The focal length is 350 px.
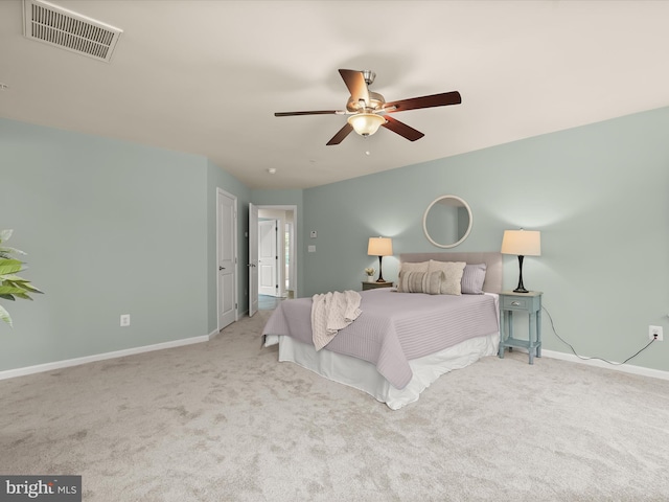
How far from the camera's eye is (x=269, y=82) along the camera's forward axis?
2436mm

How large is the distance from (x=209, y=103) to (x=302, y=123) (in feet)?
2.76

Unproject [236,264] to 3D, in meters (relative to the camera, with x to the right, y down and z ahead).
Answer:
(-1.57, 0.21, 5.57)

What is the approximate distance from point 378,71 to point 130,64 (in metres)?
1.60

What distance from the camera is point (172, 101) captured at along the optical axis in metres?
2.77

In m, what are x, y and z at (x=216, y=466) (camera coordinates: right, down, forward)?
(-0.59, 1.09, 1.74)

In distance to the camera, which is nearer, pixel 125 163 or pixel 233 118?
pixel 233 118

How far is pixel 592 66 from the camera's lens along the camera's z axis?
2264mm

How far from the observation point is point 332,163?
4.70 meters

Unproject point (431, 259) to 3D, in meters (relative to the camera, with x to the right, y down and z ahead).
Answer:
(1.24, 0.11, 4.43)

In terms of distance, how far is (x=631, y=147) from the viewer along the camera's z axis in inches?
122

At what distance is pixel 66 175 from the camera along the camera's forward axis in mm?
3412

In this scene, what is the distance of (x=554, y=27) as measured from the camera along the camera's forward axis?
1887mm

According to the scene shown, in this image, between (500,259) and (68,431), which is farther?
(500,259)

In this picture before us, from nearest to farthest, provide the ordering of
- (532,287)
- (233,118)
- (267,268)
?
(233,118) → (532,287) → (267,268)

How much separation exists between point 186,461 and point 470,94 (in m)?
3.05

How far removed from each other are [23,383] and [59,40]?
8.91 ft

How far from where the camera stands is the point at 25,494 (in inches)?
59.4

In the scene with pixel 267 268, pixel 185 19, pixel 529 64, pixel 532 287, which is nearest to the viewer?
pixel 185 19

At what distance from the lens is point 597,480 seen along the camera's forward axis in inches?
64.2

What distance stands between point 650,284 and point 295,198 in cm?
502

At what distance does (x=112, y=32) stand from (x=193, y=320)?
10.4ft

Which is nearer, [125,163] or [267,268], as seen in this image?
[125,163]
